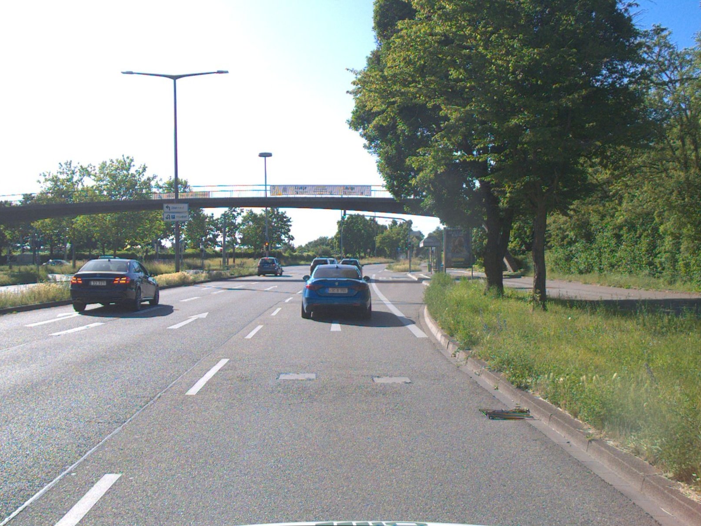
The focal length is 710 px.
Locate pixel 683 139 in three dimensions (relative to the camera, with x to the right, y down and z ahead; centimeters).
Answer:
(1361, -481, 2921)

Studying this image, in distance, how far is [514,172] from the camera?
18.2 metres

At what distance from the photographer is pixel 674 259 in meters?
27.8

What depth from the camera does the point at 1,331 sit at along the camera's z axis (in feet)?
49.9

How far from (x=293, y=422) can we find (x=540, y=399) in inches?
108

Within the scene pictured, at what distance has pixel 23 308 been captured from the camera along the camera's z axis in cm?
2037

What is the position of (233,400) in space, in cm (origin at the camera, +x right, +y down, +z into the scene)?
(-133, 149, 802)

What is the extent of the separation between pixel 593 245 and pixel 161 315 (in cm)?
2378

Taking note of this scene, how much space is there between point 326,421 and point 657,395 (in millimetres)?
3244

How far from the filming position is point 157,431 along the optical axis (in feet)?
21.4

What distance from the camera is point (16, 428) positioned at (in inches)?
261

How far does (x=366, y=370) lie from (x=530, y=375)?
104 inches

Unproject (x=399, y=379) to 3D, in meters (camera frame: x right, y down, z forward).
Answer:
(0.66, 1.51, 9.59)

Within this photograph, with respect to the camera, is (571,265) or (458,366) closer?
(458,366)

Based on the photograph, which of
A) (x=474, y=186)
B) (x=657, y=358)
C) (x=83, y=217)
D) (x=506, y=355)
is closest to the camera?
(x=657, y=358)

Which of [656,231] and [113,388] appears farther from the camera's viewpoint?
[656,231]

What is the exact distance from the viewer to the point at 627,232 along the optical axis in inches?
1245

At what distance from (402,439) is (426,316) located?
47.1 ft

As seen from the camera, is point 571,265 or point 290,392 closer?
point 290,392

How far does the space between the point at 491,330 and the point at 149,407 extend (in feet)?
26.8

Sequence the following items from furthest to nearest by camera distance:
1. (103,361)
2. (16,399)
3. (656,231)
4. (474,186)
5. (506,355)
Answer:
(656,231), (474,186), (103,361), (506,355), (16,399)

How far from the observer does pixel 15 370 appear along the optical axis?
9.99 meters

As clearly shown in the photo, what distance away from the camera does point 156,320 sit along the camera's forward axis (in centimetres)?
1840
